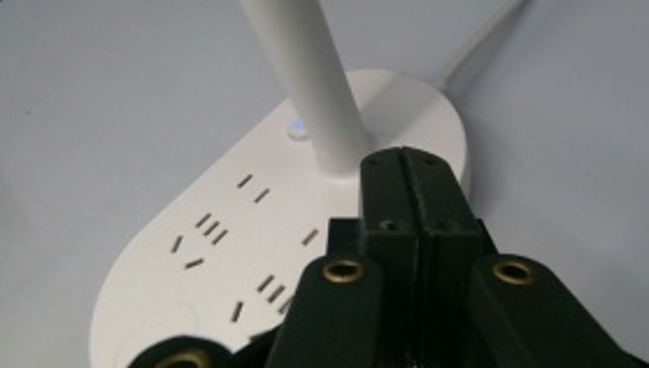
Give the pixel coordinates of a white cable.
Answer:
(519,1)

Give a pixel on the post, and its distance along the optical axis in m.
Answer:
[305,47], 0.154 m

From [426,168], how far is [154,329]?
14.4cm

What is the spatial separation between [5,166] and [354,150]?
24.8 cm

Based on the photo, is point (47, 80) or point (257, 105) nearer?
point (257, 105)

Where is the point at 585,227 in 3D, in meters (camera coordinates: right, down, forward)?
(0.105, 0.017, 0.200)

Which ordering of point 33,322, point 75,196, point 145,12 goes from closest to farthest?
point 33,322 → point 75,196 → point 145,12

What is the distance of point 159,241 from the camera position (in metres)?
0.221

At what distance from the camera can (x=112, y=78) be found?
0.343 m

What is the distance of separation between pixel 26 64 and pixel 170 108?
156 mm

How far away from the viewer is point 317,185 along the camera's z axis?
0.693 feet

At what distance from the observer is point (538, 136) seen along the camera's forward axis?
228 mm

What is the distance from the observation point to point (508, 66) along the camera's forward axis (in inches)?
9.94

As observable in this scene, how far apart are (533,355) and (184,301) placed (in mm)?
167

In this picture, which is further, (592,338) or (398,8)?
(398,8)

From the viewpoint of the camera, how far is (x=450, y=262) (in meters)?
0.076

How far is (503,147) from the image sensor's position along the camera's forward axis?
23.0 cm

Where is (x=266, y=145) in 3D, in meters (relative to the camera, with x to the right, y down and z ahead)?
(-0.026, -0.018, 0.231)

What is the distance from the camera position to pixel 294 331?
2.35 inches
